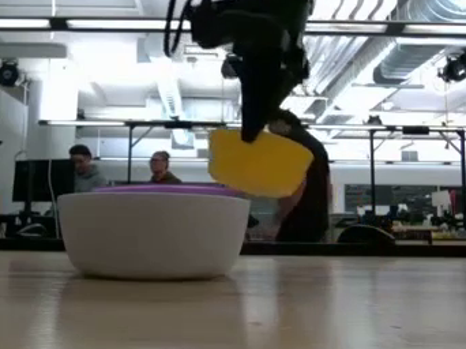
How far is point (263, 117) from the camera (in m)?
0.428
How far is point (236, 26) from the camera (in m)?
0.348
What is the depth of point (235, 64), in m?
0.409
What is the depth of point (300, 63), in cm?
47.8
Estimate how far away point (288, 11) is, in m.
0.402
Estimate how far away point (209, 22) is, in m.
0.420
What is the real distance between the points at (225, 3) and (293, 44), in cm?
7.3
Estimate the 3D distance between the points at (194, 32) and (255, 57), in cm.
7.2
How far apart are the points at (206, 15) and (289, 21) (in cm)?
7.6
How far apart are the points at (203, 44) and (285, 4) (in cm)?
9.8
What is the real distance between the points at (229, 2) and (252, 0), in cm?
2.2
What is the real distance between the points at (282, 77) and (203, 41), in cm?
10.0
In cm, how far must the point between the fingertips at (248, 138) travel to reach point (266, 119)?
2.5
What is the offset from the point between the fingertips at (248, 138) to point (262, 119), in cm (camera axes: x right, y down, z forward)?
1.2, -1.7, -1.6
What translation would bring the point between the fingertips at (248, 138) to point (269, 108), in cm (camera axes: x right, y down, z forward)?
1.7, -2.6, -2.2
